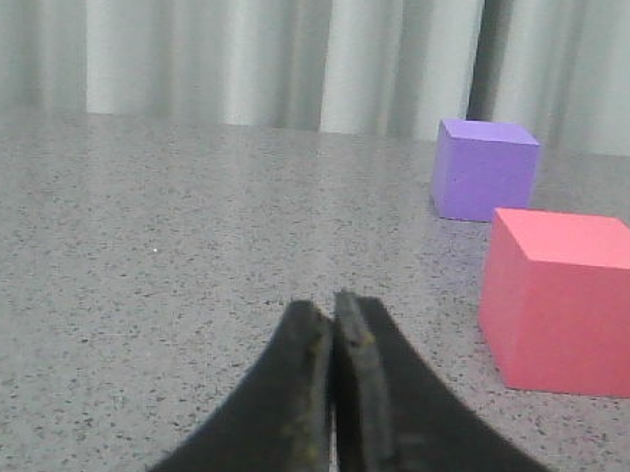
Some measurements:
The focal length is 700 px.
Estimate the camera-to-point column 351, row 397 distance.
Close to 10.0 cm.
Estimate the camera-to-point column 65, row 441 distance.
Close to 25.5 cm.
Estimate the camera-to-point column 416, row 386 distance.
Close to 8.9 cm.
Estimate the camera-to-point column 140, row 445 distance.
Close to 25.6 cm.
